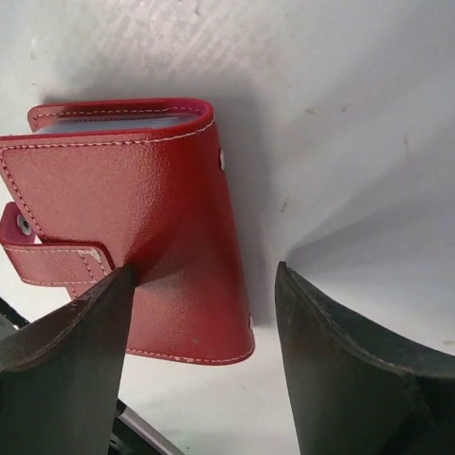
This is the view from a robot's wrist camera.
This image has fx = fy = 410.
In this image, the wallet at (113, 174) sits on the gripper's left.
